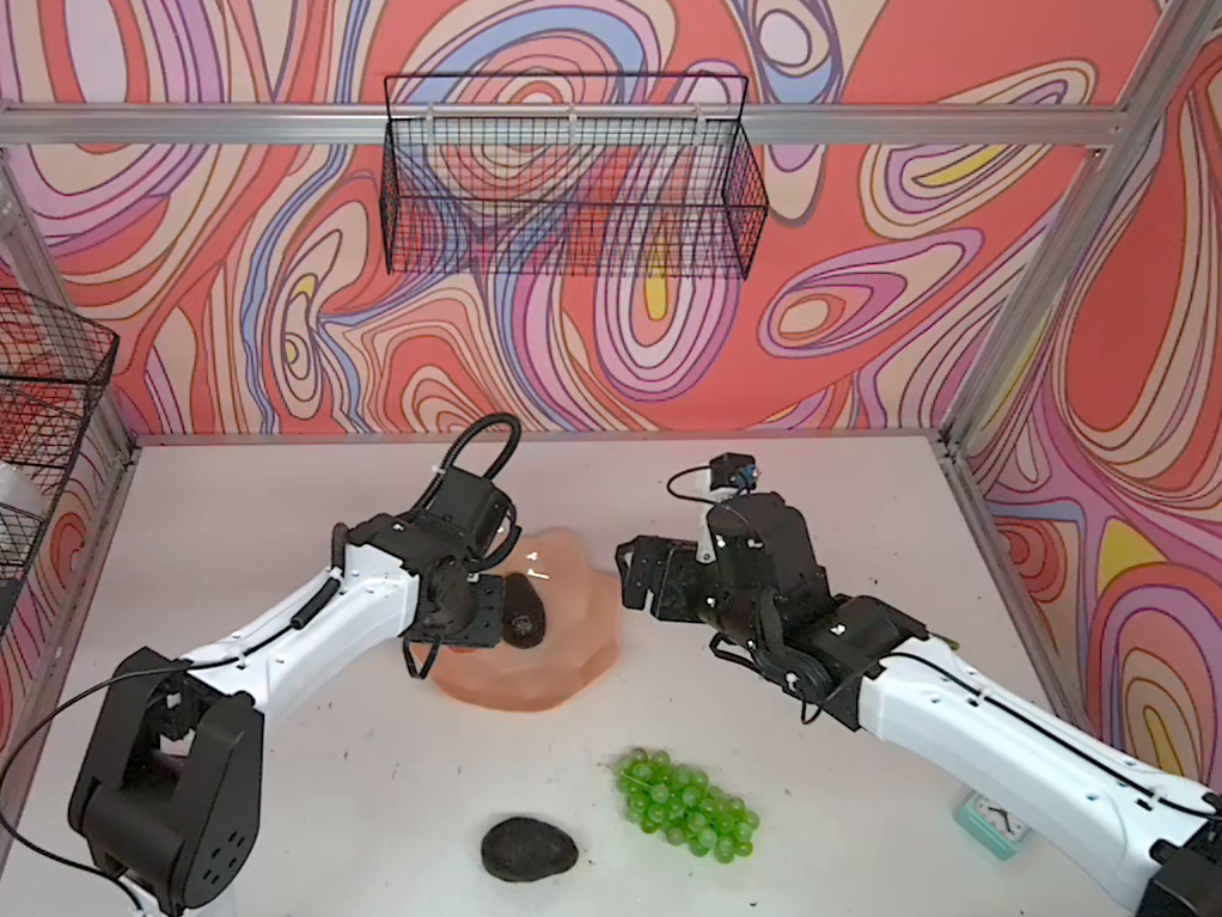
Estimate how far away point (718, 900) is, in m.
0.844
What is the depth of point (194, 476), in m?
1.272
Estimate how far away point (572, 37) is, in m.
0.888
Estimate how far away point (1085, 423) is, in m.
1.023
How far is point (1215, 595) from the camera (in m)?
0.824
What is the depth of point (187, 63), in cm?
89.3
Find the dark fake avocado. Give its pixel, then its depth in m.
(518, 849), 0.821 m
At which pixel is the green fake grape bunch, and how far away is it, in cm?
(679, 805), 85.2 cm
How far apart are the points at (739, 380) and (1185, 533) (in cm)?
54.1
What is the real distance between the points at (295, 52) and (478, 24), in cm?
18.7
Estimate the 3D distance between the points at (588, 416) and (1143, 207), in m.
0.674
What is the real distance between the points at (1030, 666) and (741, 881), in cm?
45.1
